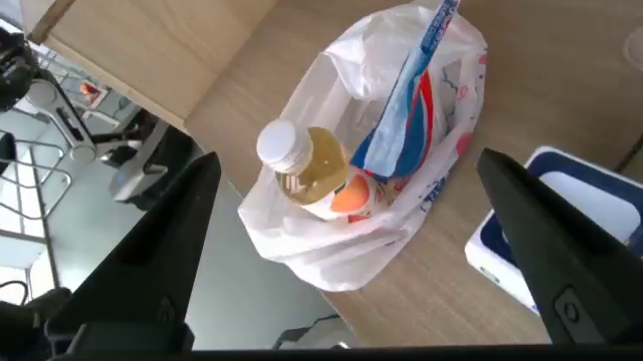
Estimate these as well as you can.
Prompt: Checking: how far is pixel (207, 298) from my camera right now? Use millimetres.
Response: 1406 mm

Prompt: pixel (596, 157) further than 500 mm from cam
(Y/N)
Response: N

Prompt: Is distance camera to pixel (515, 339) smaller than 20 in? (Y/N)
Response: Y

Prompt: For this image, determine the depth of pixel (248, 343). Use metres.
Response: 1.236 m

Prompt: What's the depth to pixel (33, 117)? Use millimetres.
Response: 2927 mm

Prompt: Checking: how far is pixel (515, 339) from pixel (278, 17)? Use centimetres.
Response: 63.7 cm

